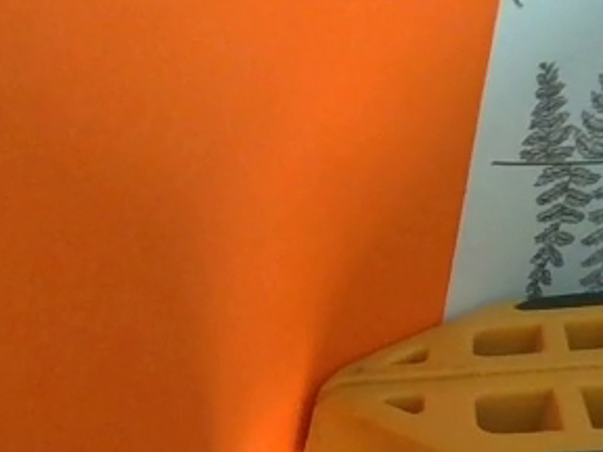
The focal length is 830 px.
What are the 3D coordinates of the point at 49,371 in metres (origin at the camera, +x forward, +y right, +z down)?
(0.088, -0.028, 0.016)

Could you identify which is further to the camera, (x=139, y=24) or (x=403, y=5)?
(x=403, y=5)

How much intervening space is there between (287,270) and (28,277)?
0.035 meters

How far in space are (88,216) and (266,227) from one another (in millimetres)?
24

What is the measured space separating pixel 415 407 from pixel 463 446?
0.014 meters

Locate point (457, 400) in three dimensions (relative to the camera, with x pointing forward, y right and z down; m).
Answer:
(0.106, 0.020, 0.023)

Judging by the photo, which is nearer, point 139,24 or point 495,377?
point 139,24

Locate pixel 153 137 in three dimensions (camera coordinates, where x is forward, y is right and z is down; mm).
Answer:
(88, -16, -9)

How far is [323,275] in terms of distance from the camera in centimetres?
11.1

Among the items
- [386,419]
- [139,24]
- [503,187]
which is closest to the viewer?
[139,24]

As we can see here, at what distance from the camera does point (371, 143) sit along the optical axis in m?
0.109

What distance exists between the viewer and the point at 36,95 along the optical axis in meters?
0.078

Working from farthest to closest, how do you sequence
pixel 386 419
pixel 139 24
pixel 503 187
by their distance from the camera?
pixel 503 187
pixel 386 419
pixel 139 24

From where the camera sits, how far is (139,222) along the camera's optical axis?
0.293ft

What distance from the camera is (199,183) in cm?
9.3

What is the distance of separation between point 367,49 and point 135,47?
32 mm

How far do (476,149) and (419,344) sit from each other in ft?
0.098

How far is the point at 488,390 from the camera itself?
108 mm

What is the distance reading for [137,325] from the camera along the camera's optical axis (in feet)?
0.305

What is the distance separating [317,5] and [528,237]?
6.1 centimetres

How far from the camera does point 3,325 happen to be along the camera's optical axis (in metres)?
0.083

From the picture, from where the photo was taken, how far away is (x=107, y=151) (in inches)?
3.33

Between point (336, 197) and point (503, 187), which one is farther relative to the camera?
point (503, 187)
